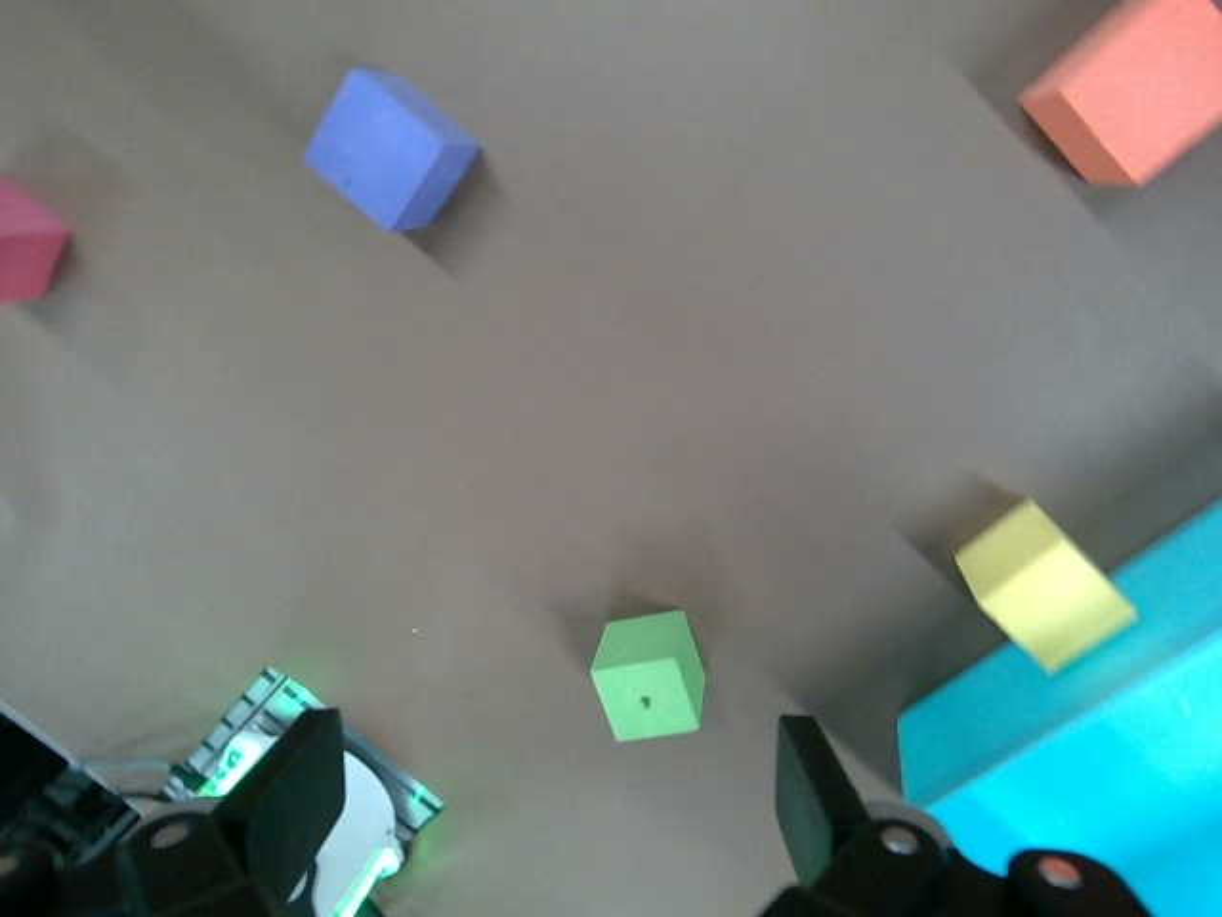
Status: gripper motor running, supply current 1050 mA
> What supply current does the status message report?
The status message reports a supply current of 1050 mA.
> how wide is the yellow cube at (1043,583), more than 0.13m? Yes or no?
No.
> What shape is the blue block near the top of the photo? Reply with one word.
Cube
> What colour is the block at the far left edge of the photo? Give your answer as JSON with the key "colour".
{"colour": "pink"}
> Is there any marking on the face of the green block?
Yes, there is a small dark round spot on one of its faces.
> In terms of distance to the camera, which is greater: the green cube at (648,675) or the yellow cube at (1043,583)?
The green cube.
